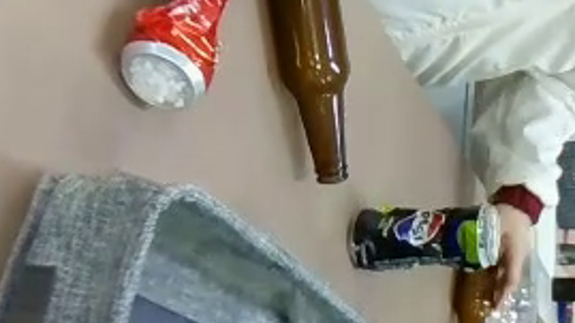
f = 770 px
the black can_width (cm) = 5
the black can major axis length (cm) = 14
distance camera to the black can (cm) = 70
